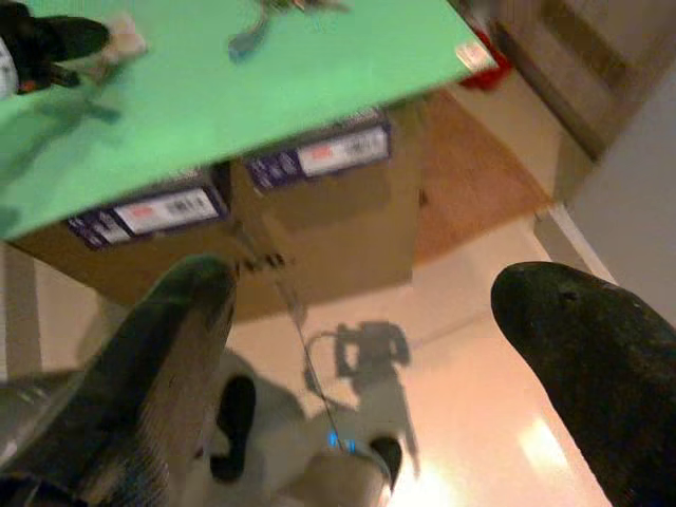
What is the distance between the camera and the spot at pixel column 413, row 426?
749 mm
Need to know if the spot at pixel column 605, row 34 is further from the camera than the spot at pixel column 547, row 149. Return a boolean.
false
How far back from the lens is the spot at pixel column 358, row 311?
845 mm
